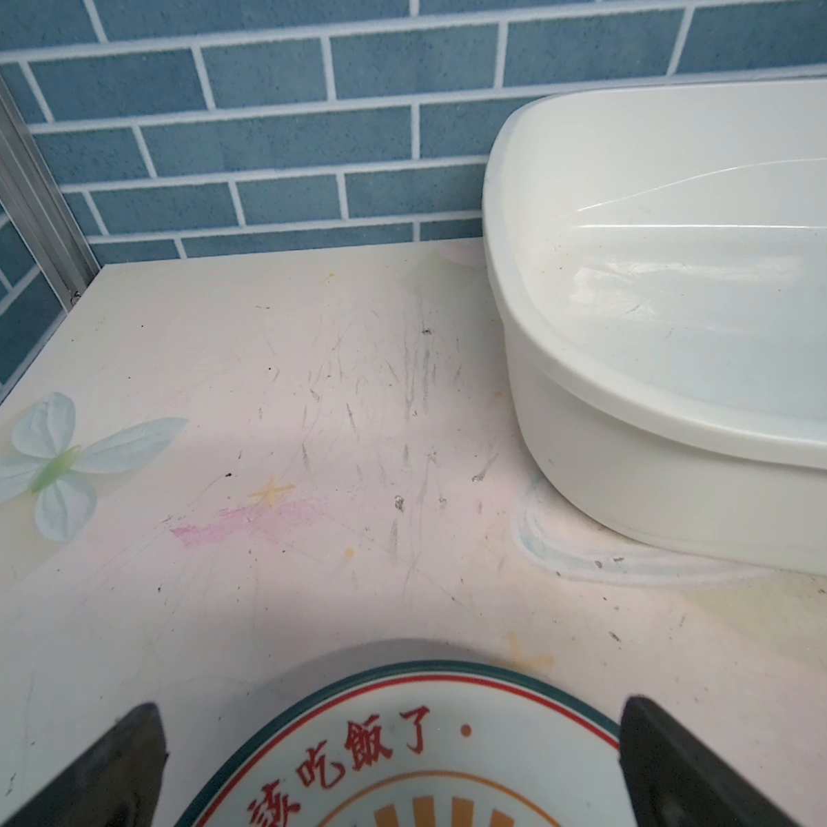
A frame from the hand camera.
1. how much do i slide the jaws over and up or down so they're lined up on the cream plastic bin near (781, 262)
0.277 metres right and 0.054 metres up.
2. The plate near (431, 742): lateral and vertical shift needed to align the TCP?
0.015 metres right and 0.058 metres down.
3. Along the approach direction, how far must the gripper still advance to reach the plate near (431, 742)?
0.033 metres.
